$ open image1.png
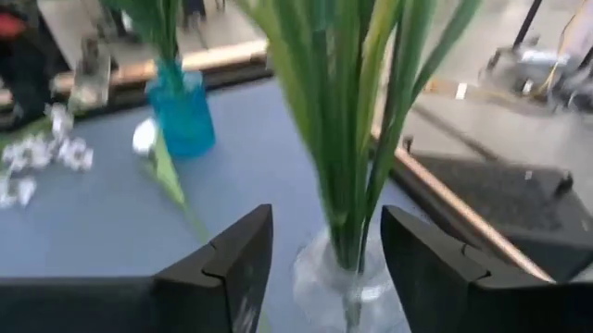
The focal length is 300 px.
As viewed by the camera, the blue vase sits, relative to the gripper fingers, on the left.
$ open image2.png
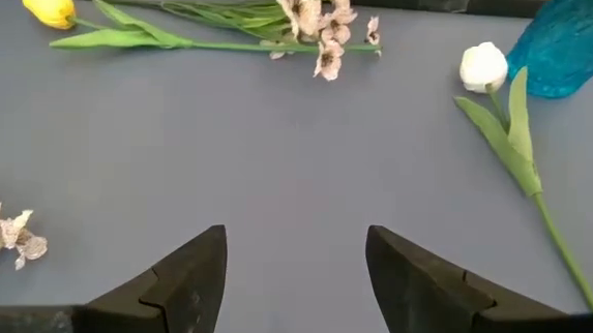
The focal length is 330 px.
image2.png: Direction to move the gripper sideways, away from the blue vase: left.
